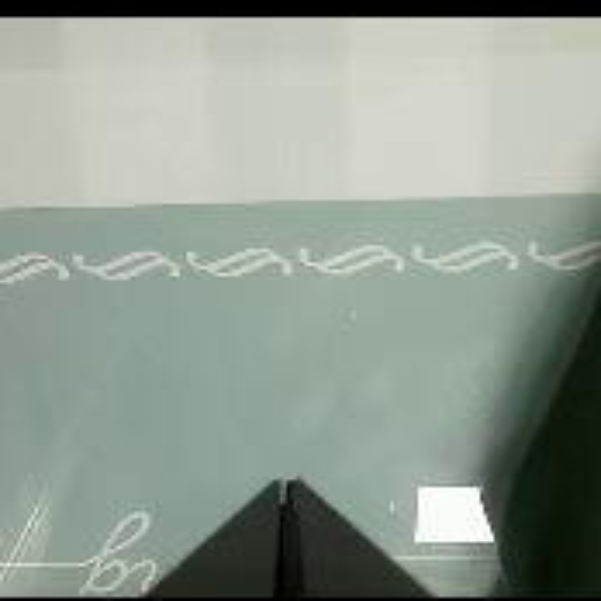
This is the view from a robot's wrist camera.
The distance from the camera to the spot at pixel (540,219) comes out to 26 cm.
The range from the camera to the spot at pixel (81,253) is 26 cm.
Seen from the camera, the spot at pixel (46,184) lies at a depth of 25 cm.
